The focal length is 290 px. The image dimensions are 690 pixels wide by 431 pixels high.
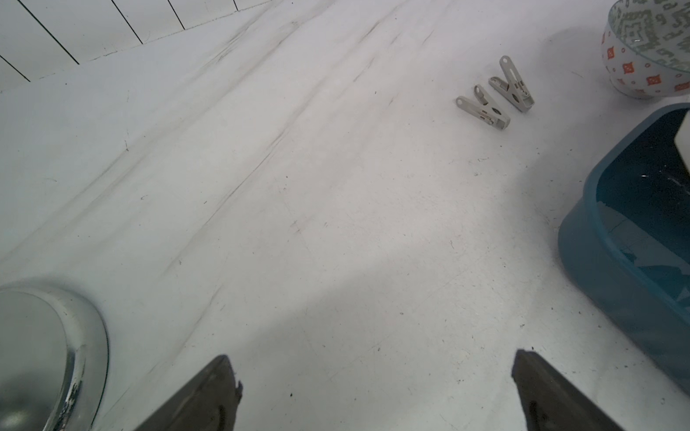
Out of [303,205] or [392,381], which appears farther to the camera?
[303,205]

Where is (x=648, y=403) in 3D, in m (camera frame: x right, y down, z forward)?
(0.190, 0.110, 0.176)

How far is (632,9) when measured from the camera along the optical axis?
0.830 feet

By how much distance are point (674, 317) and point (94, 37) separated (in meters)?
0.59

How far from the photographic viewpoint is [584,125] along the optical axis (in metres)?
0.27

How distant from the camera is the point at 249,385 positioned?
0.20m

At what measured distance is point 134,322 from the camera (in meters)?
0.23

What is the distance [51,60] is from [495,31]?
1.774 ft

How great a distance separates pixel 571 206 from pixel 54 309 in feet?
1.27

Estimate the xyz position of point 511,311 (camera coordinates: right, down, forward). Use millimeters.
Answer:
(120, 64, 206)

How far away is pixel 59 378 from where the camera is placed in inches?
7.92

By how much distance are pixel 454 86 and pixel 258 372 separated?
301mm

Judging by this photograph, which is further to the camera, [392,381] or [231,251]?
[231,251]

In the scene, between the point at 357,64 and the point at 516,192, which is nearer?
the point at 516,192

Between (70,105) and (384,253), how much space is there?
0.37 m

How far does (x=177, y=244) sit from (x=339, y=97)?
0.20 metres

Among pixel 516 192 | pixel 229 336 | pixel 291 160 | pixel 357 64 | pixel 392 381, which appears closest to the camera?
pixel 392 381

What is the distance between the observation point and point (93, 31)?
1.227ft

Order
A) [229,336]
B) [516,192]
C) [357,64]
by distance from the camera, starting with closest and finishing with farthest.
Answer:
[229,336]
[516,192]
[357,64]

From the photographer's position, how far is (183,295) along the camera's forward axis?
23.4 cm

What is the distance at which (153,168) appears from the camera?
29.0cm

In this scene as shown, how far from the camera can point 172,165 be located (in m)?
0.29

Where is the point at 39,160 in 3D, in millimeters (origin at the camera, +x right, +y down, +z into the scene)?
(-293, -51, 306)
